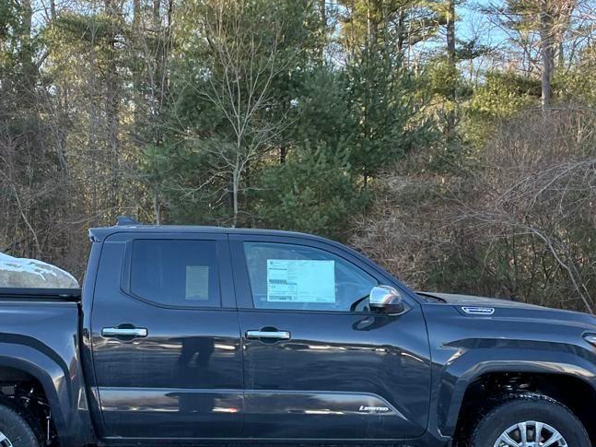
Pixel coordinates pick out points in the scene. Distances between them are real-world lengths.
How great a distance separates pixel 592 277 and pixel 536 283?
929 millimetres

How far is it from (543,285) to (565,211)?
1.68 m

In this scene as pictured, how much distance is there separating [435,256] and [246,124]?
18.2 ft

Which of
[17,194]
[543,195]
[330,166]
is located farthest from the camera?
[17,194]

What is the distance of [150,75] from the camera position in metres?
18.6

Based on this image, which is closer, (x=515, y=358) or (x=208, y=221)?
(x=515, y=358)

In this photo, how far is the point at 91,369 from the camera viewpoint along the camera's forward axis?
13.8 ft

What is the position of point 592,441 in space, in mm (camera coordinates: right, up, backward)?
(2006, -1498, -4867)

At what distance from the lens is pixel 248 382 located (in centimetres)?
433

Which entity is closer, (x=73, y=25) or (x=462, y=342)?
(x=462, y=342)

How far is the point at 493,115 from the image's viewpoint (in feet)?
65.6

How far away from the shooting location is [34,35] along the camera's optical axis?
20760 millimetres

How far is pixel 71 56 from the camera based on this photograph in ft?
68.6

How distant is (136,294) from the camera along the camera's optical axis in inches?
173

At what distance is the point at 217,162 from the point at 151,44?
6.35 m

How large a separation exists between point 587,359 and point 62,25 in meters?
19.4

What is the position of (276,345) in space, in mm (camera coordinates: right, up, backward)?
(-140, -782, -4362)

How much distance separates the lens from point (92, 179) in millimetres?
19922

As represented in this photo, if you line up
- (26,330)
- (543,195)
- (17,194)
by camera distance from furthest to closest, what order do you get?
(17,194) → (543,195) → (26,330)

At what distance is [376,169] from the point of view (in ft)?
52.2

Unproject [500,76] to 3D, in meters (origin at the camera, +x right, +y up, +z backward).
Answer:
(6.46, 4.73, -22.61)

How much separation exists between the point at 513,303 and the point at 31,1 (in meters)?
24.0

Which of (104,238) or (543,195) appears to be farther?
(543,195)
